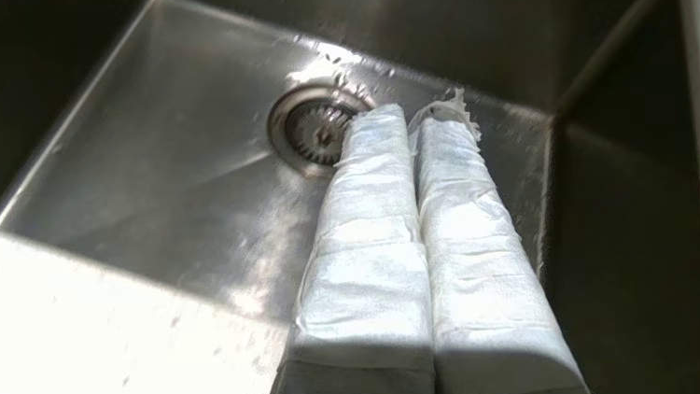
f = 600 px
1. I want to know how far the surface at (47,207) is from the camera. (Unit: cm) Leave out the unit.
51.6
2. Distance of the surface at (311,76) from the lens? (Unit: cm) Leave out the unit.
64.2
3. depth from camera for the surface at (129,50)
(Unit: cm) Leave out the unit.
61.7
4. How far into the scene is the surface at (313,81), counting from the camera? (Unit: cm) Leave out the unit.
63.8
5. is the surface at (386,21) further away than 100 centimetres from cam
No
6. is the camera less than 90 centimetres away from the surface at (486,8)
Yes
